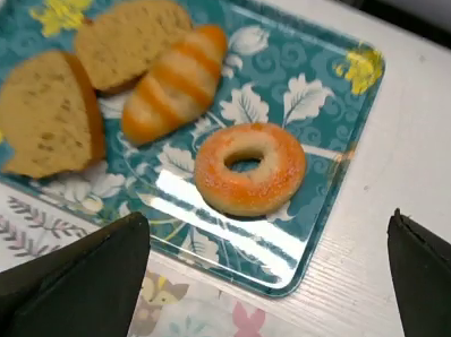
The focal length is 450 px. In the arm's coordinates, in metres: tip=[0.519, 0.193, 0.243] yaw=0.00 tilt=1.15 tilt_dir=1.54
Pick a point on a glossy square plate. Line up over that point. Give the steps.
Glossy square plate: at (295, 75)
Spot straight below the gripper: (262, 266)
Offset right in the picture ≈ 0.027 m
Offset up in the picture ≈ 0.176 m
Picture right, in the arm's axes = (cos(yaw), sin(yaw)) = (cos(0.00), sin(0.00)) = (1.000, 0.000)
Picture up, in the arm's axes = (-sin(yaw), cos(yaw)) = (0.000, 1.000)
Move = offset right · picture right + offset up · picture up = 0.027 · (1.000, 0.000) + 0.176 · (0.000, 1.000) = (0.027, 0.176) m
Target = tip + move = (0.519, 0.193) + (0.027, 0.176) = (0.546, 0.369) m
Distance to move = √(0.027² + 0.176²) = 0.178 m
Lined up before the move (within 0.02 m)? 0.178 ≥ 0.02, so no
